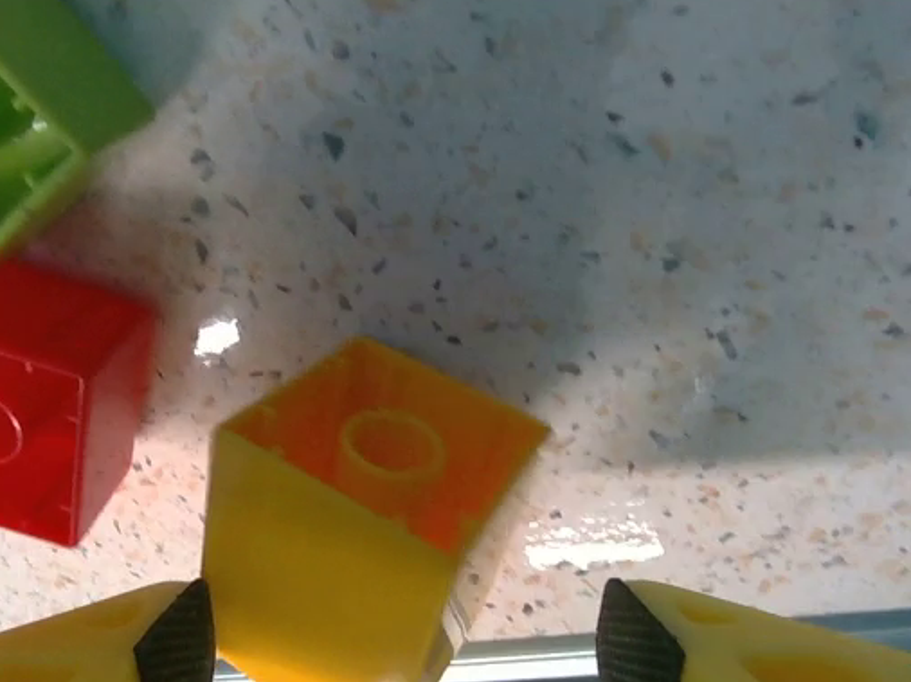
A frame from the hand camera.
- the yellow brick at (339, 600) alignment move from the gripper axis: 0.8 cm left, 0.8 cm up.
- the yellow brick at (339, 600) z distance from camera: 8.5 cm.
